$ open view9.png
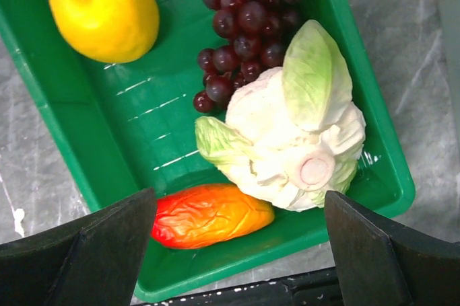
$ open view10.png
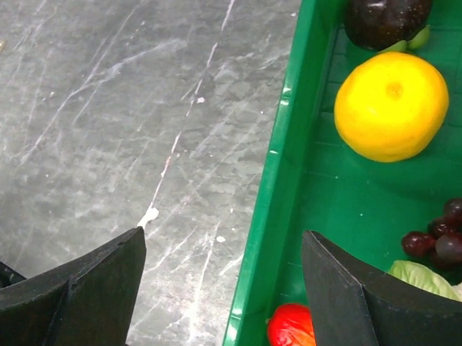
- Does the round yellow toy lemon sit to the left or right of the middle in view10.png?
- Right
